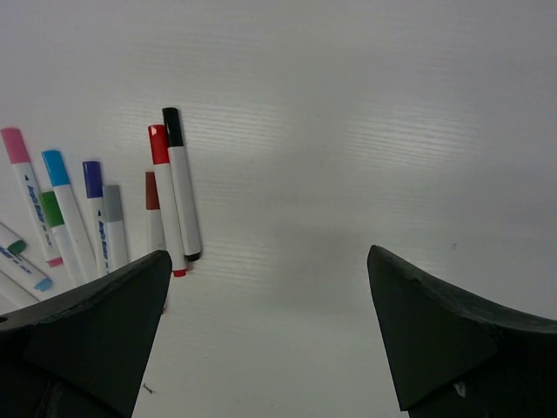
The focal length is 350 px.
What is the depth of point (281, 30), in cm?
25.7
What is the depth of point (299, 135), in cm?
26.6
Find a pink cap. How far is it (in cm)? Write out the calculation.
Pixel: (12, 137)
Endpoints: (8, 127), (20, 162)
Size in the image = sqrt((20 - 8)^2 + (162 - 127)^2) = 37 px
Real size: about 3.1 cm
Depth = focal length * real size / size in the image = 350 * 3.1 / 37 = 29.3 cm
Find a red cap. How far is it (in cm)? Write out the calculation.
Pixel: (157, 132)
Endpoints: (156, 124), (161, 163)
Size in the image = sqrt((161 - 156)^2 + (163 - 124)^2) = 39 px
Real size: about 3.1 cm
Depth = focal length * real size / size in the image = 350 * 3.1 / 39 = 27.8 cm
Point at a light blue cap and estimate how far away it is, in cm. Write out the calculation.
Pixel: (53, 156)
Endpoints: (50, 150), (61, 185)
Size in the image = sqrt((61 - 50)^2 + (185 - 150)^2) = 37 px
Real size: about 3.1 cm
Depth = focal length * real size / size in the image = 350 * 3.1 / 37 = 29.3 cm
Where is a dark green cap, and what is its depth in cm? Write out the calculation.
Pixel: (53, 213)
Endpoints: (46, 191), (56, 225)
Size in the image = sqrt((56 - 46)^2 + (225 - 191)^2) = 35 px
Real size: about 3.1 cm
Depth = focal length * real size / size in the image = 350 * 3.1 / 35 = 31.0 cm
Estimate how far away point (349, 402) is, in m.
0.293
